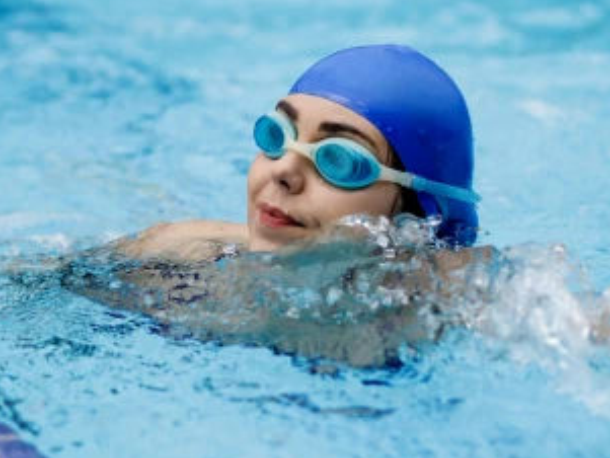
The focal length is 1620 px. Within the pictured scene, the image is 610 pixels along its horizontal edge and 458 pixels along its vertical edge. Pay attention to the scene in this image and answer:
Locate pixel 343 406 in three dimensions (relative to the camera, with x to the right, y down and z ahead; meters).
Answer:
(0.07, 0.31, 2.81)

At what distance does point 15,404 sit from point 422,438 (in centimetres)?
71

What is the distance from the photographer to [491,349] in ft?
9.65

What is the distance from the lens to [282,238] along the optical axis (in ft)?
9.65

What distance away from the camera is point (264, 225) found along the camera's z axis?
296cm

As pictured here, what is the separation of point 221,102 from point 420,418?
8.72ft

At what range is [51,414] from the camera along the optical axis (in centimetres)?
279

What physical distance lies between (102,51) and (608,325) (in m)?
3.62

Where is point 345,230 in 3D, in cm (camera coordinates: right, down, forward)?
(7, 0, 291)

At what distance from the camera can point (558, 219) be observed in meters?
4.11

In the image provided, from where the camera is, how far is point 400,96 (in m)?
2.94

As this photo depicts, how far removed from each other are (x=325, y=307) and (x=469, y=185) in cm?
39

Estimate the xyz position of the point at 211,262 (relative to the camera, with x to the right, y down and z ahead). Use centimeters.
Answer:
(-18, 7, 316)

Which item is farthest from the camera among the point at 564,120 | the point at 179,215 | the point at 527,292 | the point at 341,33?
the point at 341,33

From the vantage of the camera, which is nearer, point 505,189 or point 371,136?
point 371,136

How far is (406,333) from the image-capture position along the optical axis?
294 centimetres

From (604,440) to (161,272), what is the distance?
973 millimetres

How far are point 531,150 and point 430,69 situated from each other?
1.74 metres

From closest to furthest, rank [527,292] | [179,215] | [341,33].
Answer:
[527,292] → [179,215] → [341,33]

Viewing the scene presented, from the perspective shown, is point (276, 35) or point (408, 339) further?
point (276, 35)

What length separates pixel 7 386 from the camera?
9.44 feet

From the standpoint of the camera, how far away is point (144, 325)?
310cm

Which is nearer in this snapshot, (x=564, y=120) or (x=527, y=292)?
(x=527, y=292)
